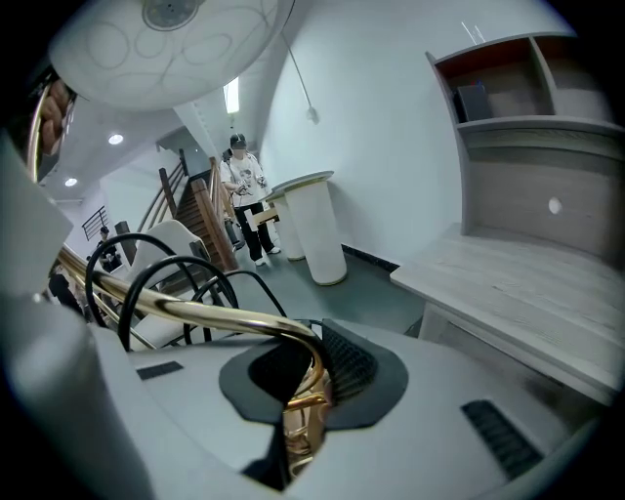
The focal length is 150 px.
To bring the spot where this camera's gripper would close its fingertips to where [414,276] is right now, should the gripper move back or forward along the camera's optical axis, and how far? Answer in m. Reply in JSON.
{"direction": "forward", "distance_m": 0.181}

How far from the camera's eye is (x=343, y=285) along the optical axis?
1.036 metres

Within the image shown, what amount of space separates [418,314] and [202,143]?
4.008 m

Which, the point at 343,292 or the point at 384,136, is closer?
the point at 384,136

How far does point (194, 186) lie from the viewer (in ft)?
4.707

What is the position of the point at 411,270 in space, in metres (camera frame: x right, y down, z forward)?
(0.221, 0.049, 0.310)

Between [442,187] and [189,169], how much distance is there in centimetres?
635.5

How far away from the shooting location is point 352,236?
49.97 inches

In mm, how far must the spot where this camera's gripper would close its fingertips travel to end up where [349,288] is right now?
938

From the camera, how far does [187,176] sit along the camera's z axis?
3.708 m

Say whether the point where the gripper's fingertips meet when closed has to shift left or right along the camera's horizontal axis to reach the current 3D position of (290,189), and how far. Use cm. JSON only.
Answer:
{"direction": "left", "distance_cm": 15.0}

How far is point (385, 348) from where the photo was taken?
63 millimetres

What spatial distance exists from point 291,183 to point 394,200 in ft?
1.872

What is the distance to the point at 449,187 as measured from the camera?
452mm

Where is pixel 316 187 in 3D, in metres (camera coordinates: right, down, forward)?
(0.000, -0.359, 0.832)

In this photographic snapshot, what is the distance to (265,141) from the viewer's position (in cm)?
254.4

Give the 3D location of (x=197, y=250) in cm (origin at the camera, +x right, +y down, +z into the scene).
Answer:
(-41.3, 0.5, 43.2)

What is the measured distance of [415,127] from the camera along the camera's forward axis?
453mm

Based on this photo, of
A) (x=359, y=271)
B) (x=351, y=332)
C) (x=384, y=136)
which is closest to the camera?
(x=351, y=332)

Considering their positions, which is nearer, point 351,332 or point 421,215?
point 351,332

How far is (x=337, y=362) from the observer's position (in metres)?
0.083

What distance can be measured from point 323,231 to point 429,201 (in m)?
0.608

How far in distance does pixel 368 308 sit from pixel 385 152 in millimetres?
854

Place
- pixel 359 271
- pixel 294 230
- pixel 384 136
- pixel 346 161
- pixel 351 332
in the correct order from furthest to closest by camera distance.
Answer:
pixel 294 230 → pixel 359 271 → pixel 346 161 → pixel 384 136 → pixel 351 332

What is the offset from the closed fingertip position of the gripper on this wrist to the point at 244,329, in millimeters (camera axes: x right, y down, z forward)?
(-35, -7, -33)

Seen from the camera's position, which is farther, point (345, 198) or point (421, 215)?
point (345, 198)

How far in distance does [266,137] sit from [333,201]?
234.1 cm
